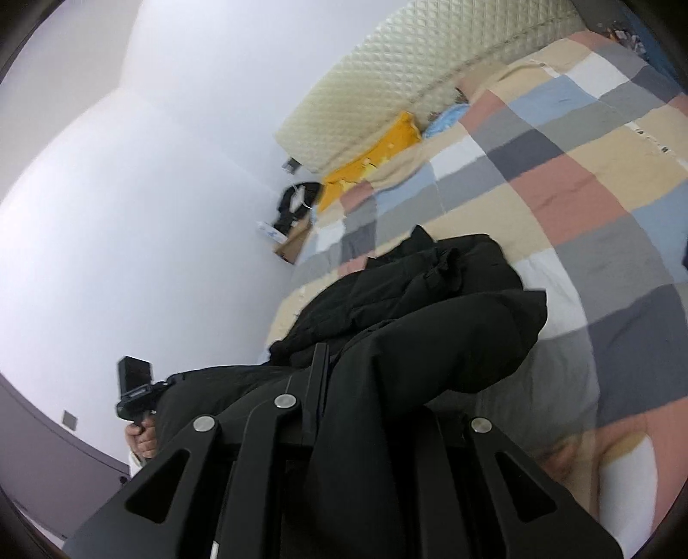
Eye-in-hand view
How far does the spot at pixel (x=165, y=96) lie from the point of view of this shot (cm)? 117.7 centimetres
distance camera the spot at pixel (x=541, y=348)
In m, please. 0.283 metres
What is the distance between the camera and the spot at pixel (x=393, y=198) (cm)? 88.5 centimetres
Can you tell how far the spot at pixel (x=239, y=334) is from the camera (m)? 1.492 metres
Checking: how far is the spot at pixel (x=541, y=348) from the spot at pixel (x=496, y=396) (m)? 0.091 metres
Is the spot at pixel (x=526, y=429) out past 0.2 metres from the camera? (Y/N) Y
